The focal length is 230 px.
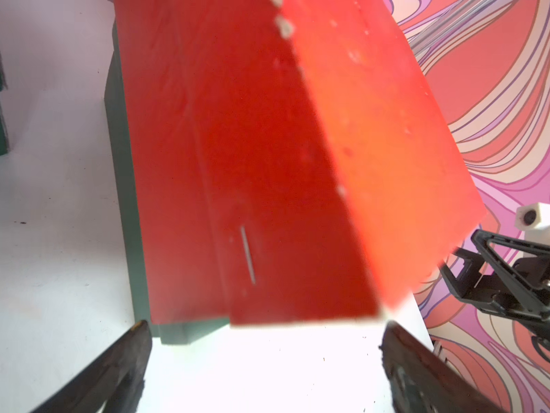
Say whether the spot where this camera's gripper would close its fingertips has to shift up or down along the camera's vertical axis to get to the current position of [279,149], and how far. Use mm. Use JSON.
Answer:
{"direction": "up", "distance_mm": 63}

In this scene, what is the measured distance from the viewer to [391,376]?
0.303 ft

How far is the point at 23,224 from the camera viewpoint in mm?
176

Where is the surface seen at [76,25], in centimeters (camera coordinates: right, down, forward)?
(-23.7, -20.2, 25.9)

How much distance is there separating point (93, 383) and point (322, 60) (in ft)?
0.346

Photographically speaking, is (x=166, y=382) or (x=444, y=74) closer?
(x=166, y=382)

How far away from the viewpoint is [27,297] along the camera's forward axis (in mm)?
166

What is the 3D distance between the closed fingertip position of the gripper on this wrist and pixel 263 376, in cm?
23.0

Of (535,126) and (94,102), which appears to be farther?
(535,126)

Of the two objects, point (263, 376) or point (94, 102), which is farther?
point (263, 376)

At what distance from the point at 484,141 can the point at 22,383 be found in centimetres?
84.3

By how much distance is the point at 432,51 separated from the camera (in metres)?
0.639

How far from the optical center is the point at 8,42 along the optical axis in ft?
0.682

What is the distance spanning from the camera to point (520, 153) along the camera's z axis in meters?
0.544

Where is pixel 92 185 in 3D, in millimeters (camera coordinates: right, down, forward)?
(-180, -19, 218)

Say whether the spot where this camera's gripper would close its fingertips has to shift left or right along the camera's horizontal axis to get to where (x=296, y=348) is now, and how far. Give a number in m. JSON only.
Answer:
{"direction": "right", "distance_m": 0.035}

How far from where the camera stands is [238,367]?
10.27 inches

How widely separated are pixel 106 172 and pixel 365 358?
1.567ft

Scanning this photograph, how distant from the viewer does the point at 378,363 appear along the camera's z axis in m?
0.441

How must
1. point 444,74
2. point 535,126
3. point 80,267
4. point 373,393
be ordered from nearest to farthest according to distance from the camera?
point 80,267
point 373,393
point 535,126
point 444,74

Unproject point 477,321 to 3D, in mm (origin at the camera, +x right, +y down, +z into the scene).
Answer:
(507, 271, 614)

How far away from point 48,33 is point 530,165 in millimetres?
862

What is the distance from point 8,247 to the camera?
16.7 centimetres

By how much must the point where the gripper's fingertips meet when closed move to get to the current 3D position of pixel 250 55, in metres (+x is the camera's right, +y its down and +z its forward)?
(-0.002, -0.088, -0.033)

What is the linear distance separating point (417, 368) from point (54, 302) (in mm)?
243

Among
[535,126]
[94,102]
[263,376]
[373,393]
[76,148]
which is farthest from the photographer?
[535,126]

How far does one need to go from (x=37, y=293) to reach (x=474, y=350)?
0.870 m
